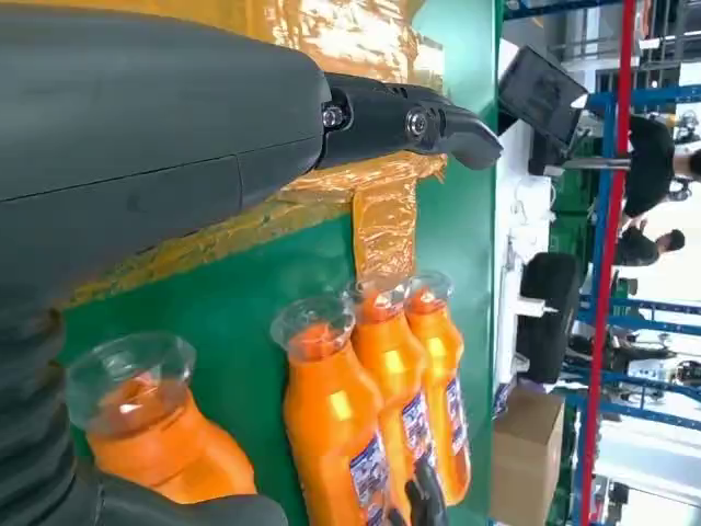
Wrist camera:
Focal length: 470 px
> Looking at this photo, what's the depth of point column 87, row 378? Roughly is fine. Answer in a sentence.
The distance from the camera to point column 87, row 378 is 0.24m.
> Say the depth of point column 311, row 316. Roughly is fine. Answer in a sentence.
In this image, the depth of point column 311, row 316 is roughly 0.38m.
> Determine the additional camera distance of point column 297, row 299 over point column 107, row 391. Roughly is fine. Answer in a sentence.
The distance from the camera to point column 297, row 299 minus the distance to point column 107, row 391 comes out to 0.18m.
> Tell me the distance between point column 87, row 378 and point column 164, row 328. Roughly is fine. Answer in a sentence.
The vector from point column 87, row 378 to point column 164, row 328 has a length of 0.07m.
> How much distance separates the camera from point column 164, row 328? Roughly is fine. Answer in a sentence.
In this image, the depth of point column 164, row 328 is roughly 0.31m.
